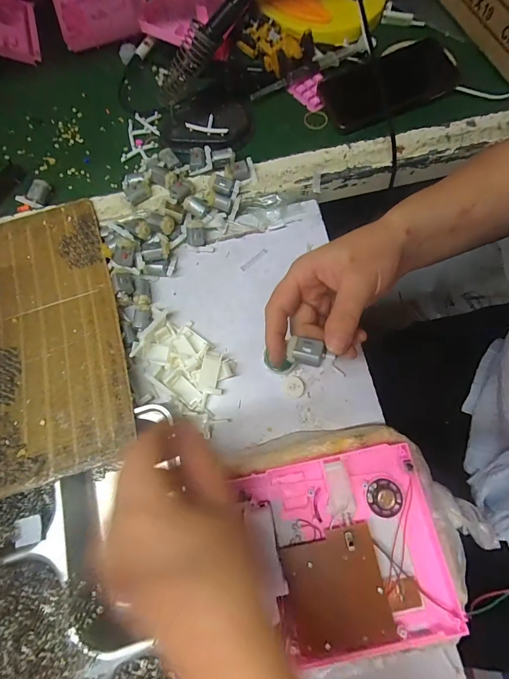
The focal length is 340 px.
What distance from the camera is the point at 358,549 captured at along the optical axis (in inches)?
10.85

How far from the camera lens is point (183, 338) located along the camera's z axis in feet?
1.161

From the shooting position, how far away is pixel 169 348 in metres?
0.349

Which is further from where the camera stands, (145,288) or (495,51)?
(495,51)

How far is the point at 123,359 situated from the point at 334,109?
15.76 inches

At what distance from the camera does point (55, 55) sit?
44.0 cm

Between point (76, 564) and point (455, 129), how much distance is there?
59.3cm

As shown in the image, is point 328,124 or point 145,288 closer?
point 145,288

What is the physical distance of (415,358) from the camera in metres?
0.417

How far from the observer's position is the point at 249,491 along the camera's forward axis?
29.5 cm

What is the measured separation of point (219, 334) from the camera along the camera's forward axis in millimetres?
364

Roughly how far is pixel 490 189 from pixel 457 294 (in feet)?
1.667

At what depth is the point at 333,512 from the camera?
28.6cm

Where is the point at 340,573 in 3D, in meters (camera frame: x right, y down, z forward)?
(0.067, 0.180, 0.279)

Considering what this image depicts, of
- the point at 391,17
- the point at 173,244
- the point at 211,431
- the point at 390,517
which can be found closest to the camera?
the point at 390,517

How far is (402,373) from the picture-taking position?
420 mm

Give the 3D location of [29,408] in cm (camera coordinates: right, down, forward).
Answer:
(-20.6, 6.1, 31.7)

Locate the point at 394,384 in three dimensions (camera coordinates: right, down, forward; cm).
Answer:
(17.4, 5.4, 42.2)

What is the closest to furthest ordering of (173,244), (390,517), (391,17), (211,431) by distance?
(390,517), (211,431), (173,244), (391,17)

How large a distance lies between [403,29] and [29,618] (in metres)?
0.796

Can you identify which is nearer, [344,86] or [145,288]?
[145,288]

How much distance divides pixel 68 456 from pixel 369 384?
11.16 inches

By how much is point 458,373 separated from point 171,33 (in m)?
0.571
